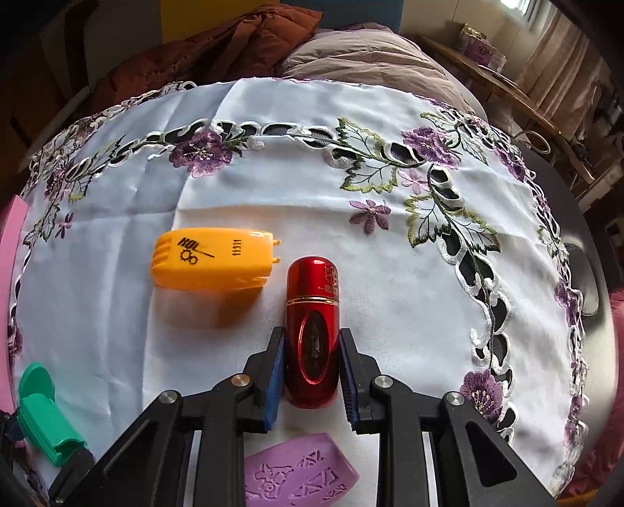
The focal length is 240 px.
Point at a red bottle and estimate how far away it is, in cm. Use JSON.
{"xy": [311, 375], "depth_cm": 9.9}
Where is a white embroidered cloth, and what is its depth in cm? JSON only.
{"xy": [434, 222], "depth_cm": 15.5}
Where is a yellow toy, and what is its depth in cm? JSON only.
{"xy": [202, 257], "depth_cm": 10.3}
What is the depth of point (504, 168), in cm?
20.2
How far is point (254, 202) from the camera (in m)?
0.149
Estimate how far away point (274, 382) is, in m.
0.081
